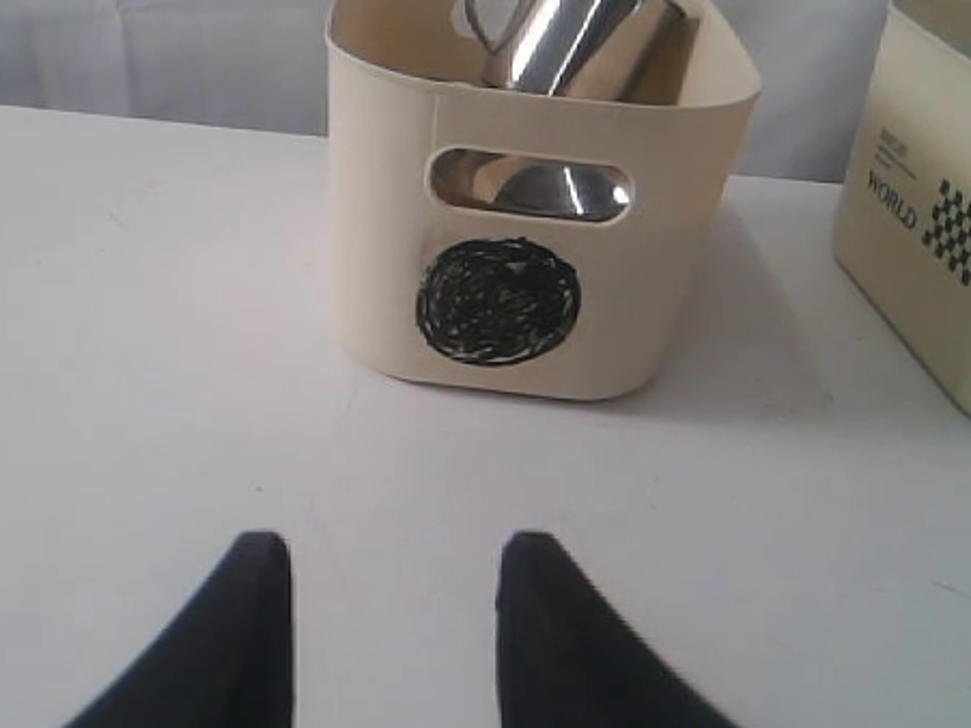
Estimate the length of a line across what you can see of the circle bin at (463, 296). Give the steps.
Physical size ≈ 15.7 cm
Edges: (331, 150), (720, 195)
Apparent size = √((720 − 331)² + (195 − 150)²) = 392 px
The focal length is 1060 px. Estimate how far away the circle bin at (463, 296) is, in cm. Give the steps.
Distance from the camera = focal length × physical size / apparent size = 1060 × 15.7 / 392 = 42.5 cm
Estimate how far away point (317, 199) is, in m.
0.644
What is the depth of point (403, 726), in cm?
31.7
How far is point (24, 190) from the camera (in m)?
0.618
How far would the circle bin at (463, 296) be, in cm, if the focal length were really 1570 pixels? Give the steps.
Distance from the camera = focal length × physical size / apparent size = 1570 × 15.7 / 392 = 62.9 cm
